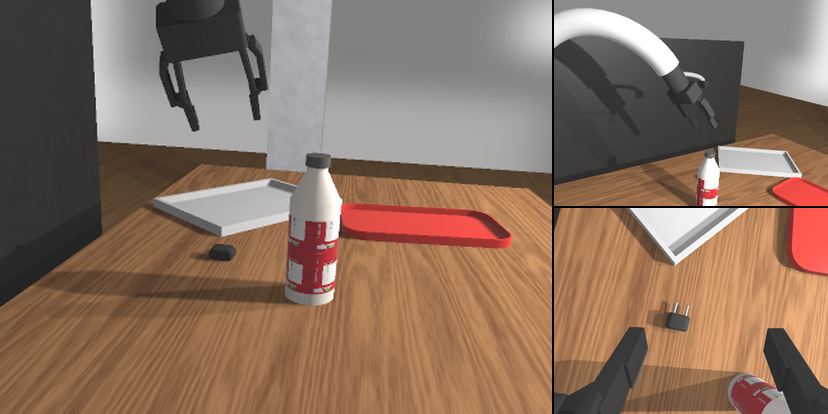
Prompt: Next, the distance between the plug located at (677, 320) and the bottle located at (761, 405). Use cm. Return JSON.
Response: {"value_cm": 16.1}

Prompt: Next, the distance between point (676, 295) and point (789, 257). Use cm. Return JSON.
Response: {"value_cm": 22.0}

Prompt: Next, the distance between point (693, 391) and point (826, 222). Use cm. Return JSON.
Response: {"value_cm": 40.4}

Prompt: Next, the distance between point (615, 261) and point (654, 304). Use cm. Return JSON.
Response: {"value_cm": 9.2}

